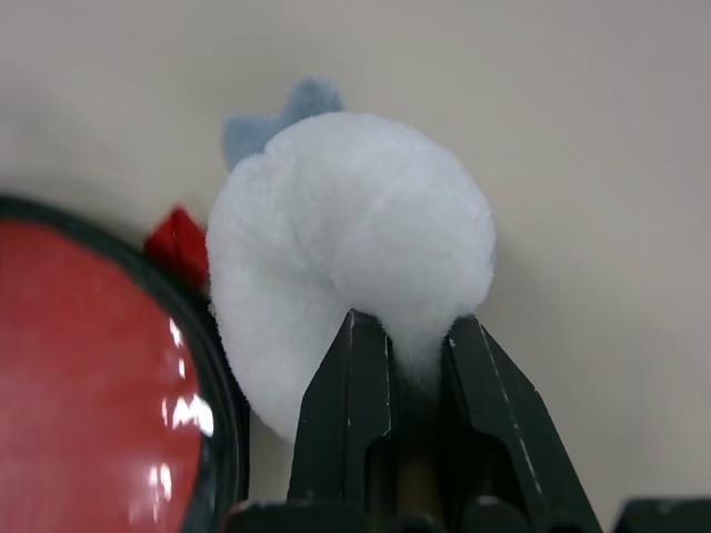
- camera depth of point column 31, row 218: 15.0 centimetres
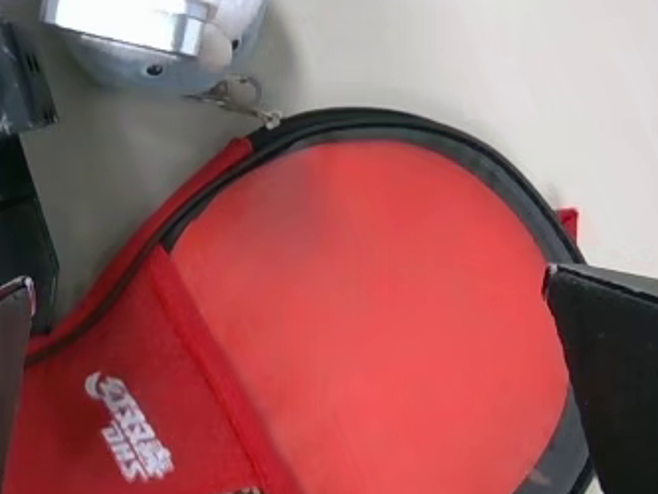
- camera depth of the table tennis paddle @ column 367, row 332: 28.2 centimetres
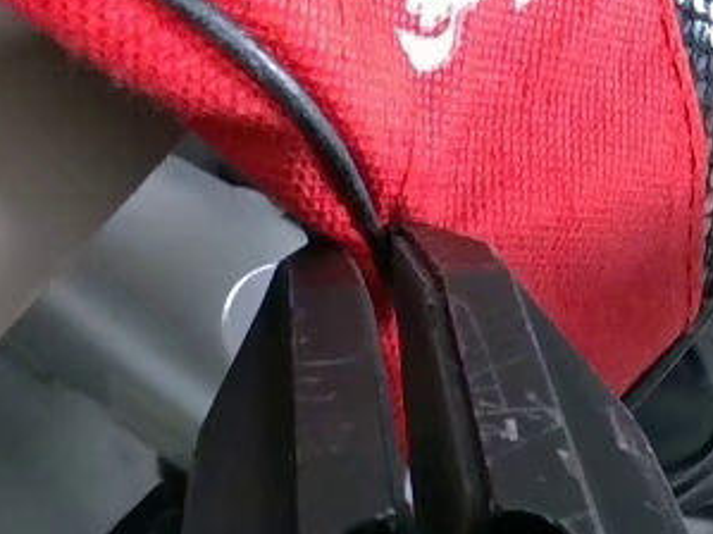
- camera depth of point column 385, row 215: 9.7 centimetres
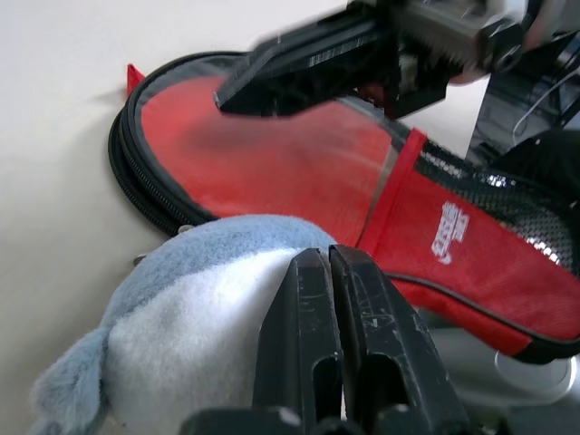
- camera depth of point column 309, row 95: 14.7 centimetres
